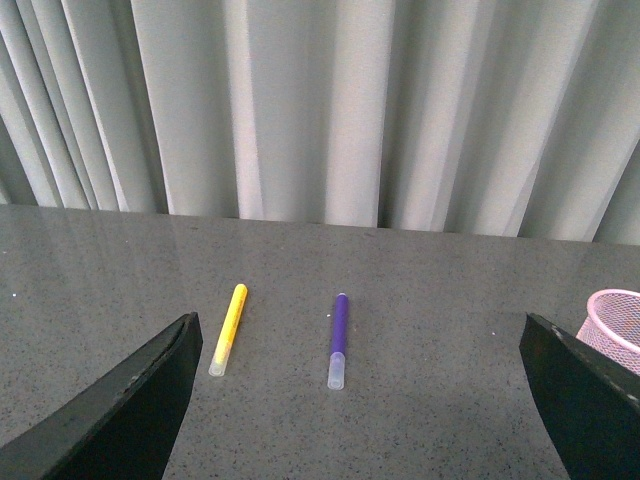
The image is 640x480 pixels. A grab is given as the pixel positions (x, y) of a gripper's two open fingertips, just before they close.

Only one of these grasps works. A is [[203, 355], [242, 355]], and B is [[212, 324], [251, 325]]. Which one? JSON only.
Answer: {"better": "B", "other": "off_balance"}

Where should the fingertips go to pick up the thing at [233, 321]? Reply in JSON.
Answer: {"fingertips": [[217, 323], [247, 325]]}

